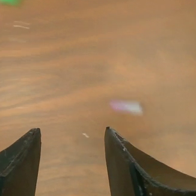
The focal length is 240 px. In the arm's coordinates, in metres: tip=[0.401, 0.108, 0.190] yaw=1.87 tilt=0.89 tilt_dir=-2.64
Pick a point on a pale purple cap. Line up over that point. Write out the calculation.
Pale purple cap: pixel (126, 106)
Going straight down, the gripper lands at: (103, 116)
Offset right in the picture ≈ 0.030 m
Offset up in the picture ≈ 0.014 m
Picture right, in the arm's axes = (cos(yaw), sin(yaw)) = (cos(1.87), sin(1.87)) = (-0.295, 0.956)
Picture up, in the arm's axes = (-sin(yaw), cos(yaw)) = (-0.956, -0.295)
Move = offset right * picture right + offset up * picture up = 0.030 * (-0.295, 0.956) + 0.014 * (-0.956, -0.295) = (-0.022, 0.025) m
New position = tip + move = (0.401, 0.108) + (-0.022, 0.025) = (0.379, 0.133) m
Distance to move = sqrt((-0.022)^2 + 0.025^2) = 0.033 m
Lined up to begin with (within 0.02 m)? 0.033 >= 0.02, so no
